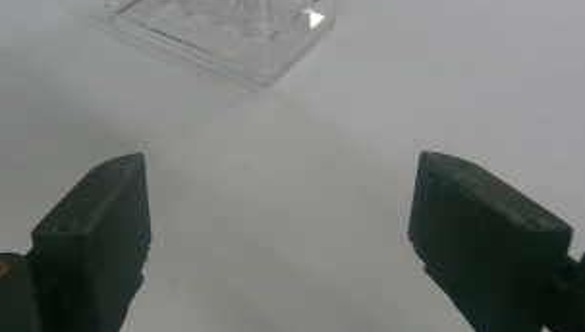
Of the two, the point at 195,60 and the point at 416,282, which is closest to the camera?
the point at 416,282

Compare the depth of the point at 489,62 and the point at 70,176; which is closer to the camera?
the point at 70,176

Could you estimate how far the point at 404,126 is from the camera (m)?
about 0.241 m

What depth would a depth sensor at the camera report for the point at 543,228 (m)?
about 0.074 m

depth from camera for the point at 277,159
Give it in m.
about 0.225 m

